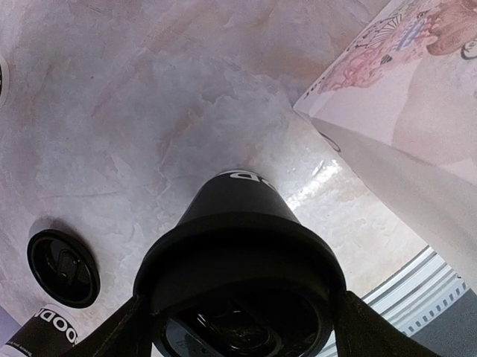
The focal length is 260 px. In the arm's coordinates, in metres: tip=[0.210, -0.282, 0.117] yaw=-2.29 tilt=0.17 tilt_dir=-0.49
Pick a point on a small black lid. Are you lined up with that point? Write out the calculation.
Small black lid: pixel (62, 263)
Spot straight below the gripper: (242, 309)
Error right in the image ≈ -0.193 m
Error up in the image ≈ -0.071 m (measured in the arm's xy plane; from this camera angle, the point appears above the landing spot)
Image right, in the arm's axes = (cos(yaw), sin(yaw)) = (cos(-2.29), sin(-2.29)) = (-0.659, -0.752)
Image up, in the arm's axes = (-sin(yaw), cos(yaw)) = (0.752, -0.659)
Move = error right × image right + error up × image up = -0.193 × (-0.659, -0.752) + (-0.071) × (0.752, -0.659) = (0.074, 0.192) m
New position = tip + move = (0.210, -0.282) + (0.074, 0.192) = (0.284, -0.090) m
Length of the move = √(0.074² + 0.192²) = 0.206 m
Lined up (within 0.02 m)? 0.206 ≥ 0.02, so no
